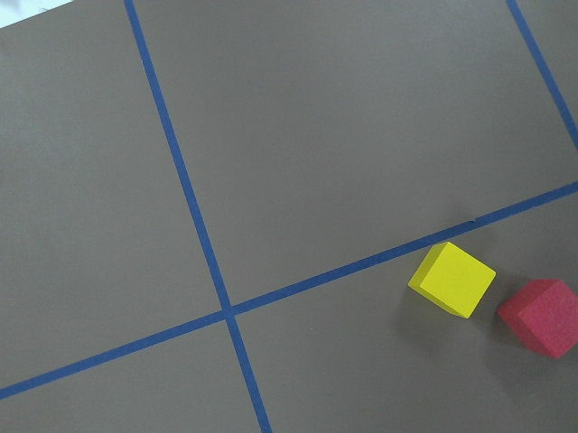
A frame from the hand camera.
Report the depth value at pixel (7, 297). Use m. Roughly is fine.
About 0.45 m
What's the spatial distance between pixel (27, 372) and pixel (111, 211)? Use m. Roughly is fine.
About 0.19 m
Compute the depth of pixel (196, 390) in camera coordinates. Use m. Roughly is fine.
About 0.43 m
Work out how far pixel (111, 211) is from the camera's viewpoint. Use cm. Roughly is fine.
About 46 cm
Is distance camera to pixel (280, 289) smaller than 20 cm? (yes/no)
No
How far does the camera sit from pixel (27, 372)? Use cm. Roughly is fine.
About 44 cm
